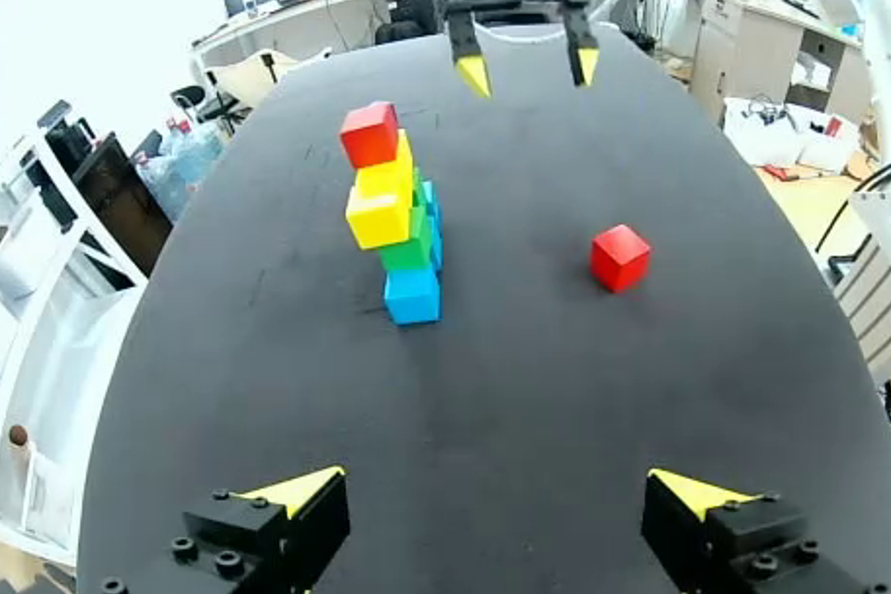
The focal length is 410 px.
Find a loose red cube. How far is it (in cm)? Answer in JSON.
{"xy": [620, 256], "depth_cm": 26.5}
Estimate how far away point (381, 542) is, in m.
0.203
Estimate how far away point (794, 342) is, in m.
0.249
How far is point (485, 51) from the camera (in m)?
0.576
